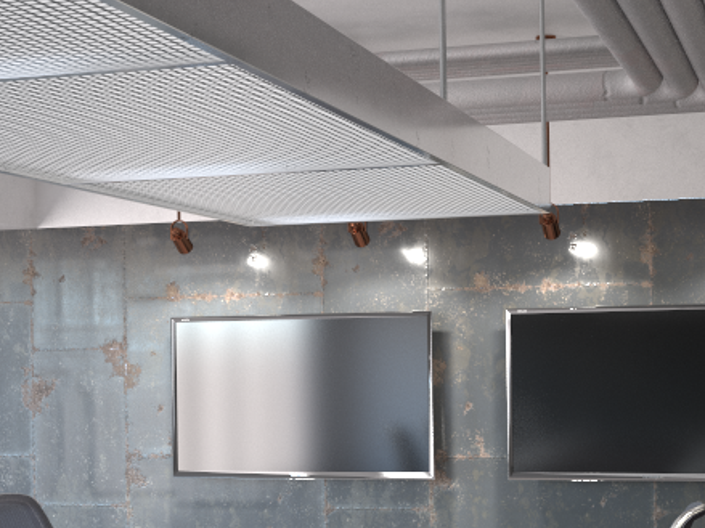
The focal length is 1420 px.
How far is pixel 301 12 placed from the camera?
10.7 feet

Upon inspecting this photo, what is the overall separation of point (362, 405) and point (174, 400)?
1.18m

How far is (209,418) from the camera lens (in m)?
8.46

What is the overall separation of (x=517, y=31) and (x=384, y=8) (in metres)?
0.84

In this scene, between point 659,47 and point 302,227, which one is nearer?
point 659,47

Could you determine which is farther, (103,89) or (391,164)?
(391,164)

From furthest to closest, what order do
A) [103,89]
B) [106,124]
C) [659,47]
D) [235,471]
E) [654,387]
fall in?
[235,471] > [654,387] > [659,47] > [106,124] > [103,89]

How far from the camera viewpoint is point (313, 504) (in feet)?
27.4

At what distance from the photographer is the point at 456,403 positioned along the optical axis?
811 centimetres

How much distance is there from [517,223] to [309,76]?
488 cm

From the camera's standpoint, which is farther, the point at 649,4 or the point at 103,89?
the point at 649,4

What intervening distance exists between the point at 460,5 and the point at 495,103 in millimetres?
696

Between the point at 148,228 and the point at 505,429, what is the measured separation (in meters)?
2.53

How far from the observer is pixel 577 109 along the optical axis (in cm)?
651

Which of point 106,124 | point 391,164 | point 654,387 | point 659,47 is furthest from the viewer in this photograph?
point 654,387

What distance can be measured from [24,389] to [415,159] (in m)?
5.18

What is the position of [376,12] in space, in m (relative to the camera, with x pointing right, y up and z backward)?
(0.12, 1.20, -6.90)

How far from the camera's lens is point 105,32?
2757 millimetres

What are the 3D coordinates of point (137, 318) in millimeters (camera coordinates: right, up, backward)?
(-1311, -337, -8794)

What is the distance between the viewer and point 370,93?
12.2ft

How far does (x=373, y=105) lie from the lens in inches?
147

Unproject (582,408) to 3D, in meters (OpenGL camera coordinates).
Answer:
(1.26, -0.79, -7.75)

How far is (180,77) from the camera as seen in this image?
3188mm
